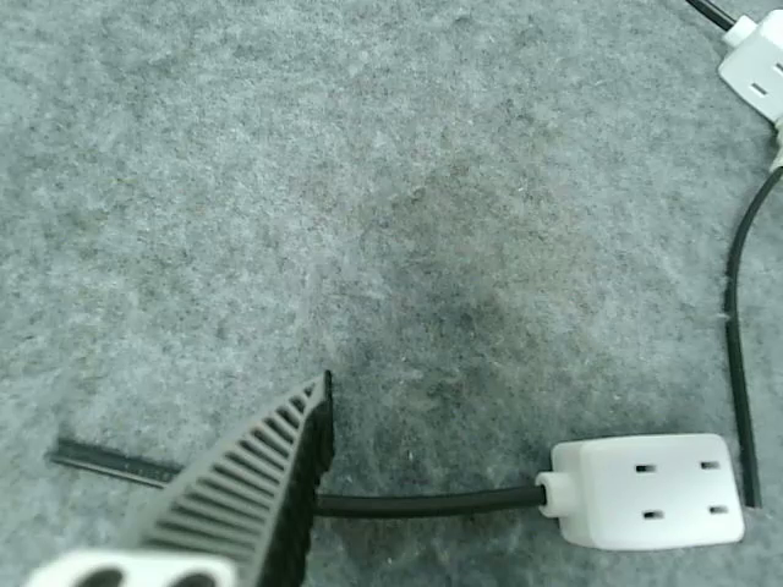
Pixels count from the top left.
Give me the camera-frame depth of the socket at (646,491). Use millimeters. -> The camera is 150 mm from the socket at (646,491).
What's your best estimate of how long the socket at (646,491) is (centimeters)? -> around 5.6 cm
